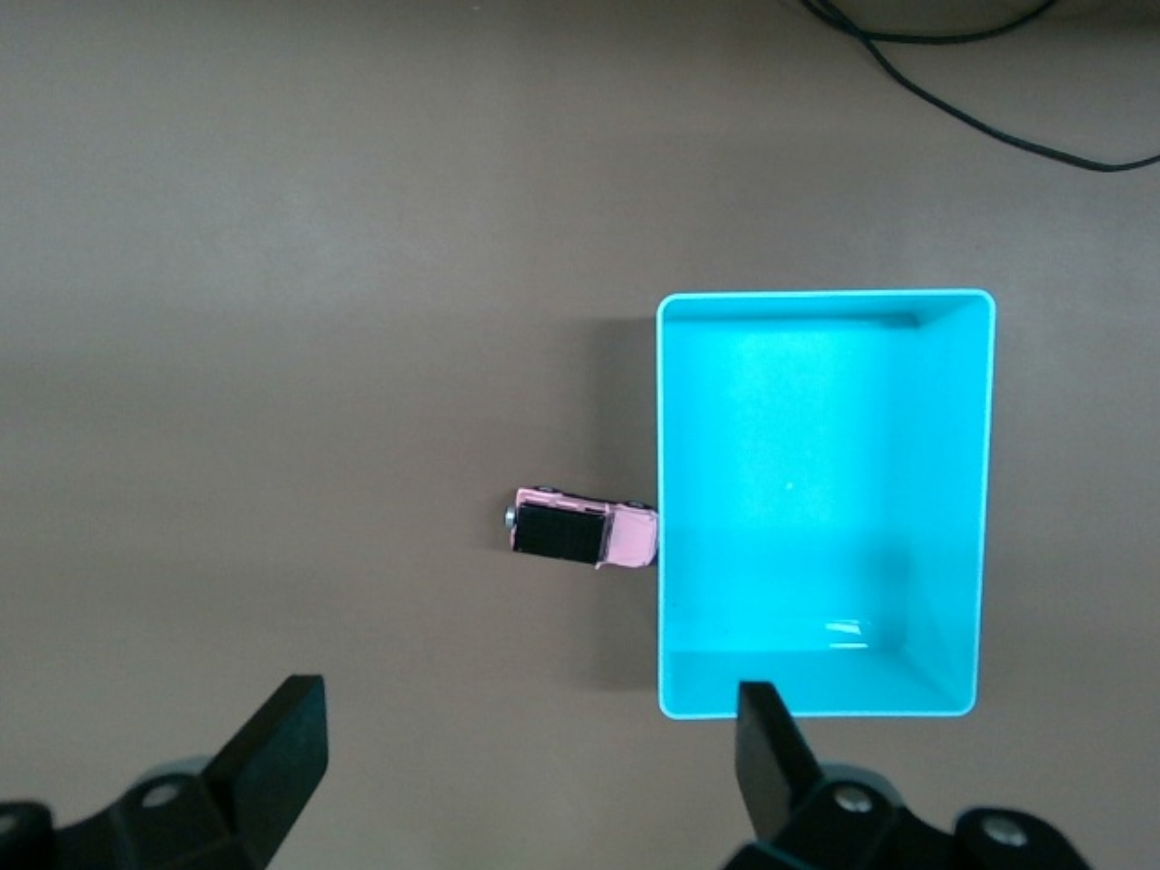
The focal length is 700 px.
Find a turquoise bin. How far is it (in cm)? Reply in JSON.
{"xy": [823, 417], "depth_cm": 60.9}
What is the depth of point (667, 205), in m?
0.59
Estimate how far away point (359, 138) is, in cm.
59.4
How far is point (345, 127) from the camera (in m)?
0.59
